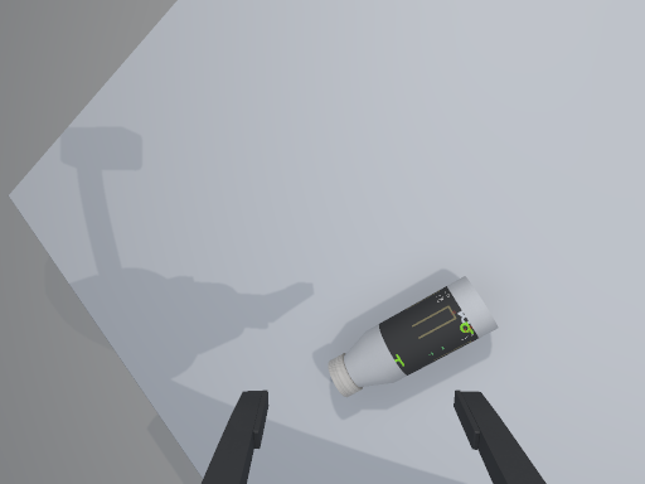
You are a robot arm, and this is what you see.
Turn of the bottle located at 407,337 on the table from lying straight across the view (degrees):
30
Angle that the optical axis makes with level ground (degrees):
75
